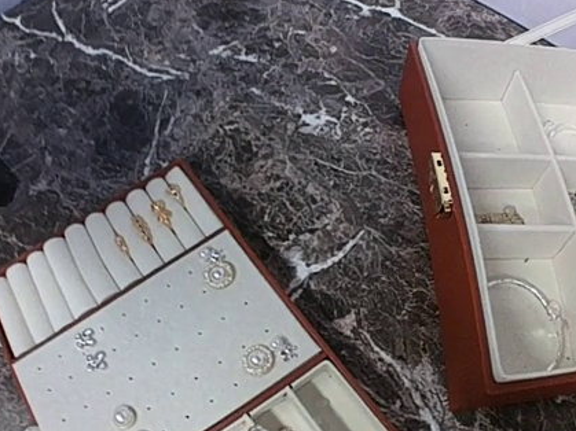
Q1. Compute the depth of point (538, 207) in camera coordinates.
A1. The depth is 287 mm.

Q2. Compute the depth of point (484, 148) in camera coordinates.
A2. The depth is 316 mm.

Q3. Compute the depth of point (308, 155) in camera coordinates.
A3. The depth is 321 mm.

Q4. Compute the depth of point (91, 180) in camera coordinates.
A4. The depth is 315 mm.

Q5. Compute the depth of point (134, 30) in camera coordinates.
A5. The depth is 406 mm.

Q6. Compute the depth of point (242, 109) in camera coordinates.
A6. The depth is 346 mm.

